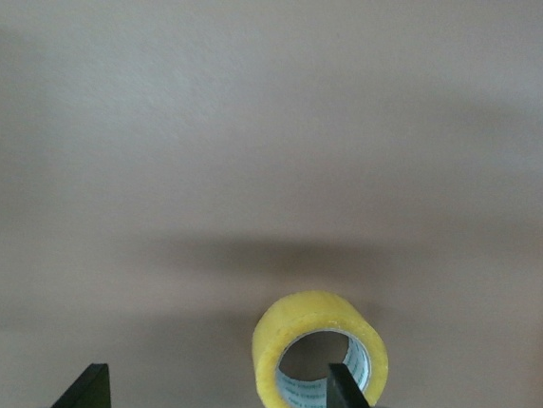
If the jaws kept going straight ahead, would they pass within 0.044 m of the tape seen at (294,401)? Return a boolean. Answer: False
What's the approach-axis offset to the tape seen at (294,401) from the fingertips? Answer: 0.140 m
